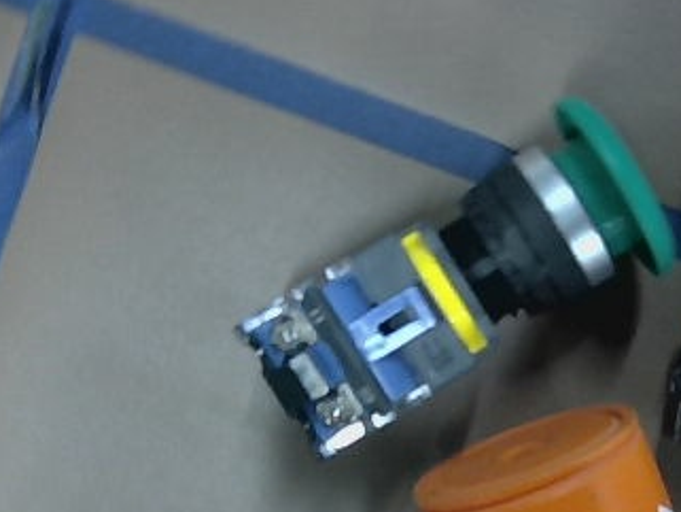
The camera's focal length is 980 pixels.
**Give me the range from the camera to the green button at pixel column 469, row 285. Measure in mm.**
180

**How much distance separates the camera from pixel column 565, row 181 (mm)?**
177

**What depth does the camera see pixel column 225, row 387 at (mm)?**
217

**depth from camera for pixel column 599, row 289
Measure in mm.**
208

